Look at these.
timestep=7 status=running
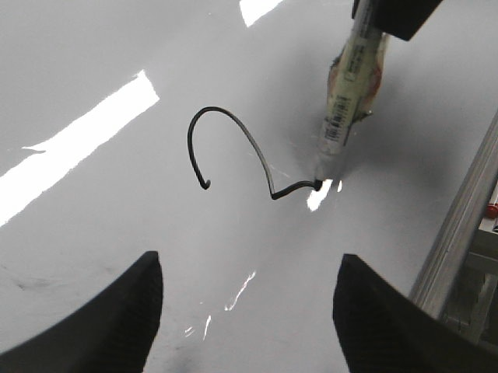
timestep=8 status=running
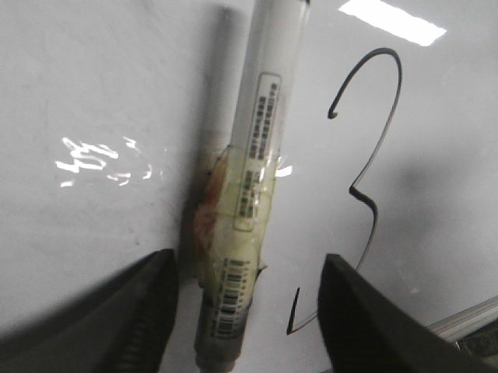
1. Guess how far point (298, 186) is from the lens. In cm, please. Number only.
15.5
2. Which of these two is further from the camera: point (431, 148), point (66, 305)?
point (431, 148)
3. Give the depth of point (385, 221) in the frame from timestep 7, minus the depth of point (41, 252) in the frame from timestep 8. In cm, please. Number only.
12.9
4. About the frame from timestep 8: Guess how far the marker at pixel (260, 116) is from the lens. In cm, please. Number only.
10.2
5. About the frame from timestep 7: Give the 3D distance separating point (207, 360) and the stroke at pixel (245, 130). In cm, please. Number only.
11.9
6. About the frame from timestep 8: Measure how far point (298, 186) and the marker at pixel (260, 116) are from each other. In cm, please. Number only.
6.0
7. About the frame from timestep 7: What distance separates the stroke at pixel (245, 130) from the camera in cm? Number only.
22.0
